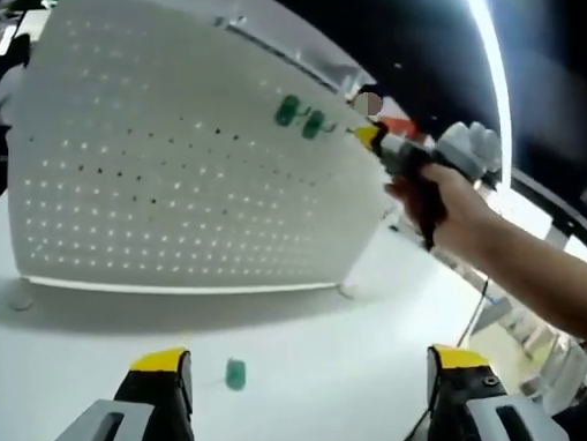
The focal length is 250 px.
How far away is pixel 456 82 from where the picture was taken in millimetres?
2350

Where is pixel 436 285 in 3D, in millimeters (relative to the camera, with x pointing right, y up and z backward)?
(718, -321, -1053)

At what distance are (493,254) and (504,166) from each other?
5001 millimetres

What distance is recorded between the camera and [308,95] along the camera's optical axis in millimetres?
309

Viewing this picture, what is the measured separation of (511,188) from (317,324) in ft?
18.948

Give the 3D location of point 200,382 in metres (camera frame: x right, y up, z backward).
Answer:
(-0.118, -0.194, -0.235)

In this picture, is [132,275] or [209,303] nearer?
[132,275]

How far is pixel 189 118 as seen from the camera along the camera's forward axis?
9.70 inches

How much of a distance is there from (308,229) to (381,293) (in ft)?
1.313

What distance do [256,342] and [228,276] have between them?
0.401 feet

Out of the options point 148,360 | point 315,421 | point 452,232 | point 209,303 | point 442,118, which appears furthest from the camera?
point 442,118

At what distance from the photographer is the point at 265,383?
0.275m

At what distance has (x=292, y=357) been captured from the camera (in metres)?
0.342

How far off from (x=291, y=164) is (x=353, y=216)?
21.5 centimetres

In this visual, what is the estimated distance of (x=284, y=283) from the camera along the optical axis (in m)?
0.500

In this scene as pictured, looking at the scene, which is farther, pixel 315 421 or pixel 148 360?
pixel 315 421

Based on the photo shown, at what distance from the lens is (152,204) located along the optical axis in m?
0.272

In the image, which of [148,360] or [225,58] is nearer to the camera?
[148,360]

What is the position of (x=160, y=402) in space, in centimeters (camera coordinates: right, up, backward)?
(-4.5, -5.9, -5.5)

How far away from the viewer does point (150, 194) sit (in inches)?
10.38

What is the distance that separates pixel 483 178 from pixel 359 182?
0.816 feet

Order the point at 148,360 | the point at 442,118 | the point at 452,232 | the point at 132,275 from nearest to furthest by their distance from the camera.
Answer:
the point at 148,360 < the point at 452,232 < the point at 132,275 < the point at 442,118

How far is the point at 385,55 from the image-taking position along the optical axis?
8.338 feet
